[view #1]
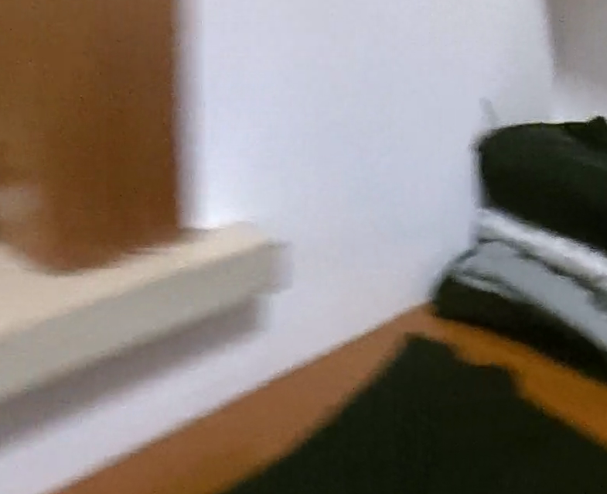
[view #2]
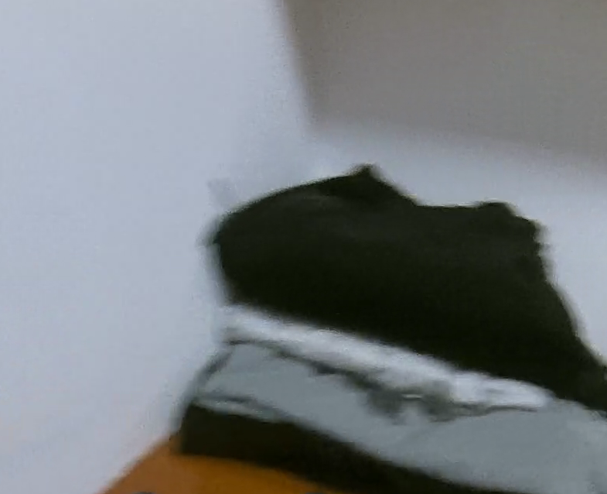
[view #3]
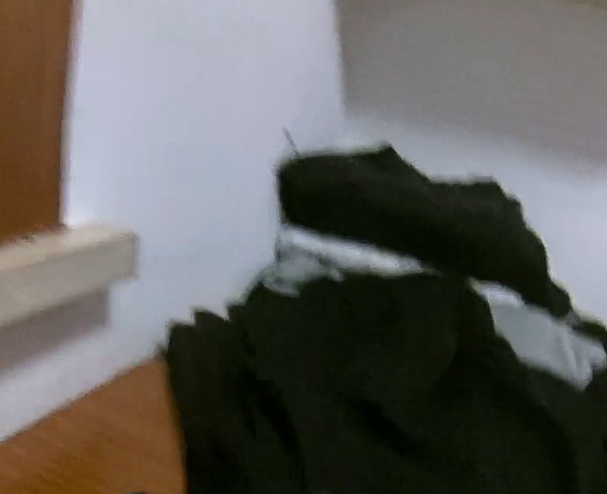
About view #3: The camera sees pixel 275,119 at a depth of 58.4 cm.
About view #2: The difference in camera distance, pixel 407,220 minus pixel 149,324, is 14.4 cm.
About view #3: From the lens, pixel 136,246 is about 32.7 cm away.
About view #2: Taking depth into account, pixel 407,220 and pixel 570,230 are 21.0 cm apart.
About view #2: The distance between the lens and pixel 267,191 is 53.7 cm.
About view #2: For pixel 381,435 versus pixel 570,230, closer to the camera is pixel 381,435.
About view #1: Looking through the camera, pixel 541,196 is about 50.9 cm away.
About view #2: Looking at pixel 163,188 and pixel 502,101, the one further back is pixel 502,101.
